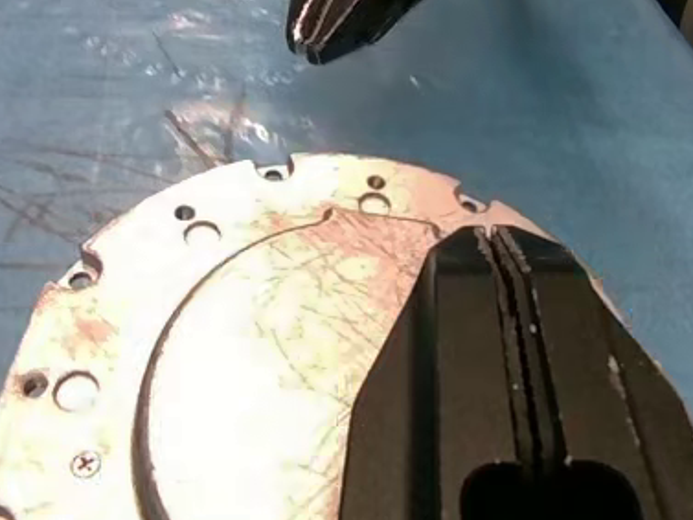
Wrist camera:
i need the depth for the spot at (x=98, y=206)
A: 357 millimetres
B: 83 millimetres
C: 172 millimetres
C
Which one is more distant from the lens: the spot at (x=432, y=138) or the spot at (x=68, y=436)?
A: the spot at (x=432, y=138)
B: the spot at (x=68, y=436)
A
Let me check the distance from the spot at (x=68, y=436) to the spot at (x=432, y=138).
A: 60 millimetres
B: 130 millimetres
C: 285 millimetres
B
